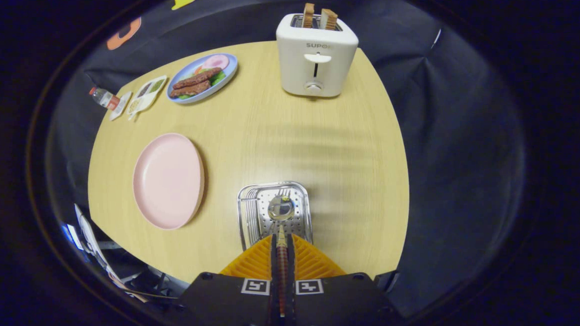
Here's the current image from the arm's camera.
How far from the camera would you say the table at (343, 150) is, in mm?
276
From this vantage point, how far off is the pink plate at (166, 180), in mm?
256
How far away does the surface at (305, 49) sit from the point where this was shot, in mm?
170
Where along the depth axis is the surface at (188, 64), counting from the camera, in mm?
311
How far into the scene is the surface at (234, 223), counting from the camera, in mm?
242
